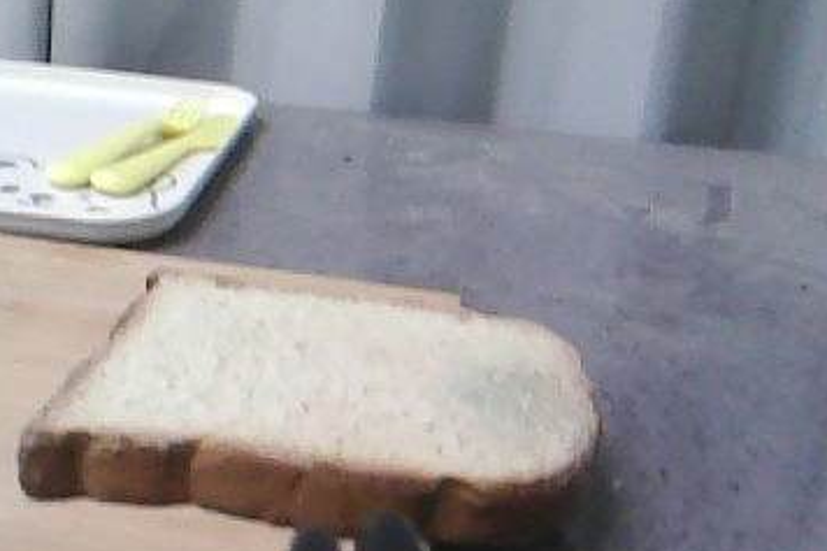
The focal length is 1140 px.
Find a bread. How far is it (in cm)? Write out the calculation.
Location: (279, 405)
Opposite edges: (67, 380), (595, 444)
Size in pixels = √((595 − 67)² + (444 − 380)²) = 532 px
Physical size ≈ 13.6 cm
Distance from the camera = focal length × physical size ÷ size in pixels = 1140 × 13.6 ÷ 532 = 29.1 cm
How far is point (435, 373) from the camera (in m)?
0.318
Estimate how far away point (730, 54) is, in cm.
73.8
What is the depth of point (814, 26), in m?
0.719
